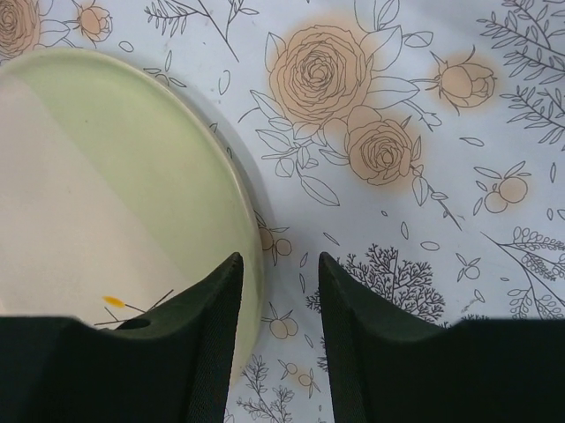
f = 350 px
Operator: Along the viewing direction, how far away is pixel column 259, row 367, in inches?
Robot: approximately 7.2 inches
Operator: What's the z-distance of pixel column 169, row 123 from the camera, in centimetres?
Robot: approximately 16.1 centimetres
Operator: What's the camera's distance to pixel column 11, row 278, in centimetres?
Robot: approximately 21.1 centimetres
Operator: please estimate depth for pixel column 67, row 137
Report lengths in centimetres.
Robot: approximately 17.8 centimetres
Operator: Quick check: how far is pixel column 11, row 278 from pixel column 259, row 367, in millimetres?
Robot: approximately 163 millimetres
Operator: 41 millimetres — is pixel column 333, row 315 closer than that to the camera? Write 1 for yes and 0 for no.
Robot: 0
